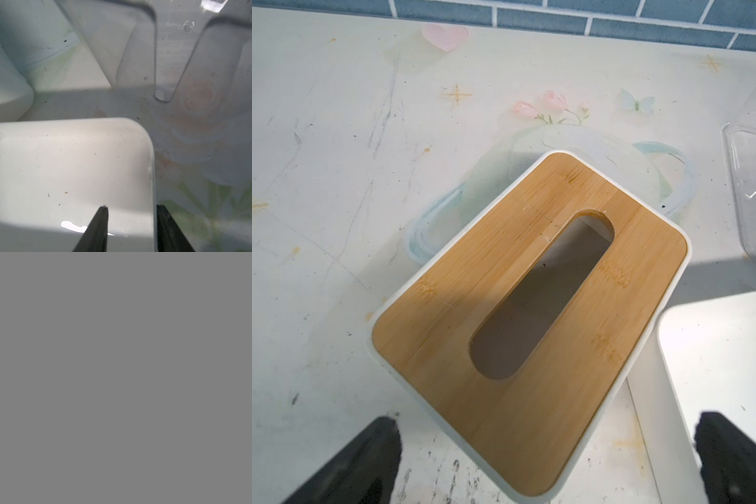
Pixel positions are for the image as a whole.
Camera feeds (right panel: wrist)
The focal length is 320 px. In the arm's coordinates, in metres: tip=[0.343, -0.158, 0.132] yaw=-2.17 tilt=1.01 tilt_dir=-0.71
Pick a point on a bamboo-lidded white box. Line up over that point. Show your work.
Bamboo-lidded white box: at (445, 325)
Where the gripper would land: (525, 427)
Offset right in the picture ≈ -0.043 m
Offset up in the picture ≈ 0.043 m
Picture right, in the arm's axes = (cos(yaw), sin(yaw)) = (cos(-2.17), sin(-2.17)) = (-0.564, -0.826)
Picture up, in the arm's axes = (-sin(yaw), cos(yaw)) = (0.826, -0.564)
Move = offset right × picture right + offset up × picture up = -0.043 × (-0.564, -0.826) + 0.043 × (0.826, -0.564) = (0.060, 0.011) m
Target = tip + move = (0.343, -0.158) + (0.060, 0.011) = (0.403, -0.147) m
Length of the move = √(0.060² + 0.011²) = 0.061 m
Already lined up (within 0.02 m)? 0.061 ≥ 0.02, so no
